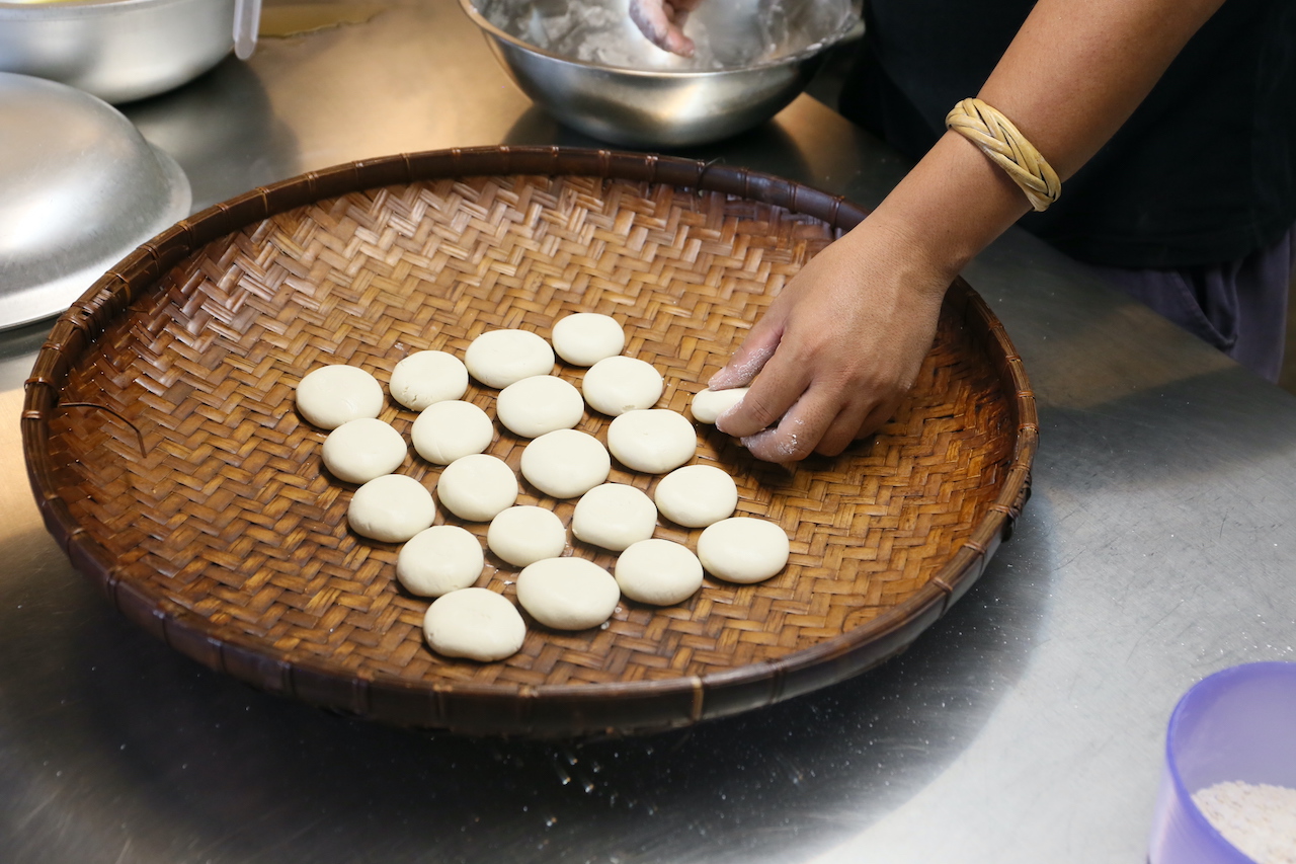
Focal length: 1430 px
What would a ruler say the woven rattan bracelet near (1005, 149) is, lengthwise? 69 millimetres
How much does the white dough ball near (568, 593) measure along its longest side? 51 millimetres
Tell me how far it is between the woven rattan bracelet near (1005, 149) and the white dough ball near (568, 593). 312 millimetres
